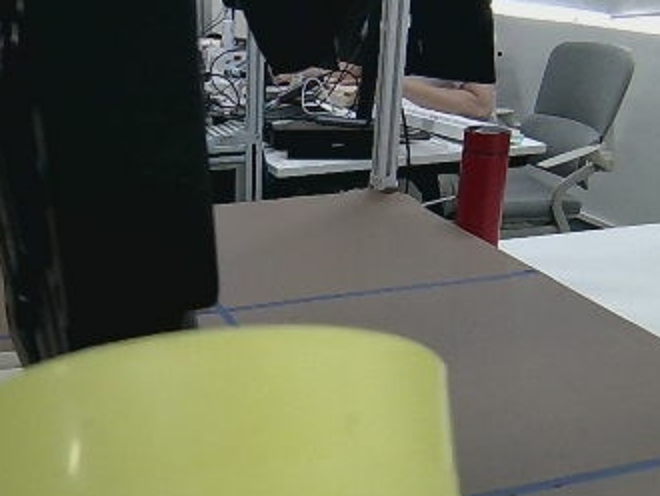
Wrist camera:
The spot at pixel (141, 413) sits 11.9 centimeters from the camera.
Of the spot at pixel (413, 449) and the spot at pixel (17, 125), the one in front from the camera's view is the spot at pixel (413, 449).
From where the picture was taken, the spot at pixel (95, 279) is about 18.5 centimeters away.
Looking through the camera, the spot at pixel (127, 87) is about 18.1 centimeters away.
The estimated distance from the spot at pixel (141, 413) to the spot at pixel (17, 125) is 9.2 centimeters.
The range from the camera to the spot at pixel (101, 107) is 17.9 centimeters.
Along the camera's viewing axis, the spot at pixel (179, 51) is 18.4 centimeters out.
